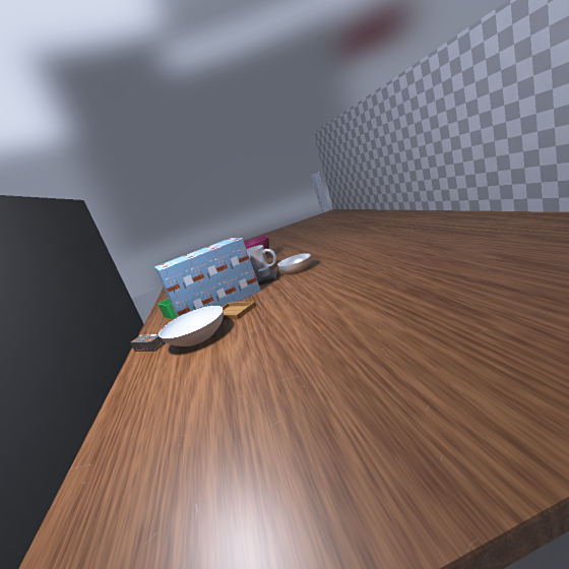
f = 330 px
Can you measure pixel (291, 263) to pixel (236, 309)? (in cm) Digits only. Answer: 27
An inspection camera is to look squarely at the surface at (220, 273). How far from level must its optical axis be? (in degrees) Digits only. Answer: 0
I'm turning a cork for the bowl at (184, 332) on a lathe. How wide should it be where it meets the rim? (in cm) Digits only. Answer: 14
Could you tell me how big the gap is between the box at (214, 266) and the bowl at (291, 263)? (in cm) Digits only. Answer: 9
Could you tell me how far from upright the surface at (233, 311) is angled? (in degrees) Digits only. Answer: 86
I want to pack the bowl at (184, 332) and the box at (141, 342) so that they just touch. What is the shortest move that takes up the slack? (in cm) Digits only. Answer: 2
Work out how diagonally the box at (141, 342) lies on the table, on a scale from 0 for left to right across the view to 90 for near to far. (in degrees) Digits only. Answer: 28
